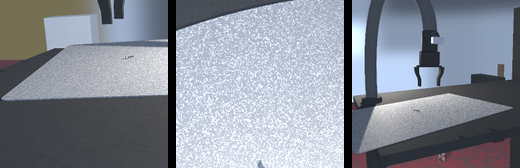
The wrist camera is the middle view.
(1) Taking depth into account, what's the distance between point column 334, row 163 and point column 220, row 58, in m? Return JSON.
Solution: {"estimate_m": 0.212}
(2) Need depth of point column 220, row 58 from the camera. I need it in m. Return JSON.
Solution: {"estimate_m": 0.242}
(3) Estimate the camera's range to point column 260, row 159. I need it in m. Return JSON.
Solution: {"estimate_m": 0.240}
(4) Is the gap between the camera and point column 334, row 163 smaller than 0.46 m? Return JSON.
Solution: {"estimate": true}
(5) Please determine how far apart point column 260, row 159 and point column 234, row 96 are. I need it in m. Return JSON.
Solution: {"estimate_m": 0.085}
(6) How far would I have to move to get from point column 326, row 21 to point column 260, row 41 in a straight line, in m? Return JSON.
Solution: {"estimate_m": 0.107}
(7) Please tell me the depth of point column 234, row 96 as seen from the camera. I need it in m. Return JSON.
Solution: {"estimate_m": 0.241}
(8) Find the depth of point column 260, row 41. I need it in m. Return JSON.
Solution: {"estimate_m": 0.253}
